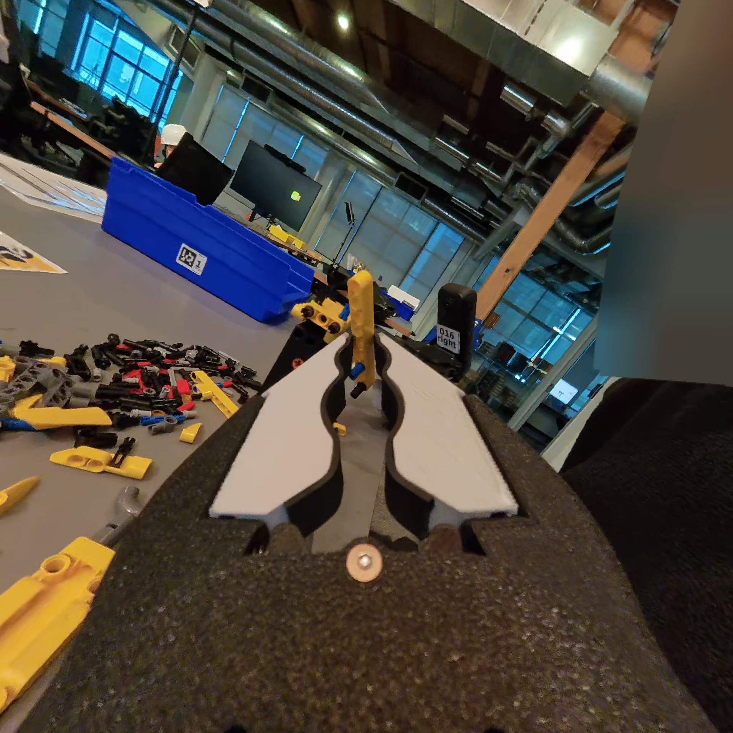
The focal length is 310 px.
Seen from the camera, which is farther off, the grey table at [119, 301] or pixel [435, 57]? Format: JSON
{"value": "pixel [435, 57]"}

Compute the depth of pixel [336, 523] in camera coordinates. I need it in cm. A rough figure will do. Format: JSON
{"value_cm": 21}

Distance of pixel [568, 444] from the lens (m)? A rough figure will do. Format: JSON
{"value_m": 2.64}

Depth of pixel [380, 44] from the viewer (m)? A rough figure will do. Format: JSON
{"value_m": 3.49}

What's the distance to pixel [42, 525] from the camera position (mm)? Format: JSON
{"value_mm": 120}

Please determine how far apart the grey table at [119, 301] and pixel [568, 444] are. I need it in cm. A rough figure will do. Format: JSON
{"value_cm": 315}

